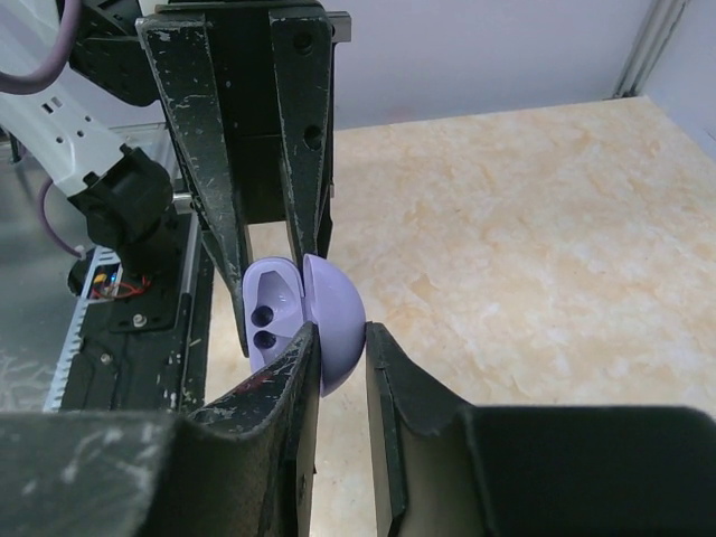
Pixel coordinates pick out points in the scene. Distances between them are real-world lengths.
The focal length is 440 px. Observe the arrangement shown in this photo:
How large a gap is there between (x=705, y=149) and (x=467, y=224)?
15.64 inches

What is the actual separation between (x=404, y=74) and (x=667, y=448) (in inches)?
30.13

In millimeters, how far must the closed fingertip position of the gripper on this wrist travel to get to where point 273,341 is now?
26

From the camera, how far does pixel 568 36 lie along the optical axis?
702 mm

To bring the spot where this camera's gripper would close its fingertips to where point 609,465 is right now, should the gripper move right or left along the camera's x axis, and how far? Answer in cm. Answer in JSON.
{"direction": "right", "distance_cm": 2.2}

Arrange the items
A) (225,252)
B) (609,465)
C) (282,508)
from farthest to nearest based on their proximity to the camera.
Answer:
(225,252), (282,508), (609,465)

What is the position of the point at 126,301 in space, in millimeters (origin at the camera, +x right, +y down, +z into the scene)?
(-263, 33, 495)

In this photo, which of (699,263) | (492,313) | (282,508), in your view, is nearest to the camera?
(282,508)

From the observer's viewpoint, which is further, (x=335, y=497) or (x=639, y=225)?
(x=639, y=225)

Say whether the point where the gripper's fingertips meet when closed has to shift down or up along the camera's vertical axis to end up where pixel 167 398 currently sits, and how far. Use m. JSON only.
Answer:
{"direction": "down", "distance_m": 0.106}

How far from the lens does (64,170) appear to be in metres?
0.393

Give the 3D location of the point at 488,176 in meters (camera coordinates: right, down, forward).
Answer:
(0.184, -0.136, 0.617)

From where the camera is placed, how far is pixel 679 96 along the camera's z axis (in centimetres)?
69.1

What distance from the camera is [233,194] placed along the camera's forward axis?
16.7 centimetres

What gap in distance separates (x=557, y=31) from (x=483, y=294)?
0.489m

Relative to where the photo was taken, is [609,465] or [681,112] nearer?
[609,465]

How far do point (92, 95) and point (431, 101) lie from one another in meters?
0.547

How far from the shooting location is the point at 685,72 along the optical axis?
2.213 feet

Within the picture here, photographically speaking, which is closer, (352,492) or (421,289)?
(352,492)

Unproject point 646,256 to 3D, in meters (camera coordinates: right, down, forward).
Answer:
(0.344, -0.019, 0.518)

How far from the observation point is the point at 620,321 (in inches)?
18.31

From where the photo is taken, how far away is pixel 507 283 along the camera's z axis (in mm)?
502

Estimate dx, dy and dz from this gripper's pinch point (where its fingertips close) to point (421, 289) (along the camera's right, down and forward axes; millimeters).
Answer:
(76, -1, 352)

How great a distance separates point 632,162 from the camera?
62.4 cm

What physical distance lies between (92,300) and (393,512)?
0.541 meters

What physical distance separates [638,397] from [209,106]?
448 millimetres

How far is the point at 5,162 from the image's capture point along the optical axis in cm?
67.4
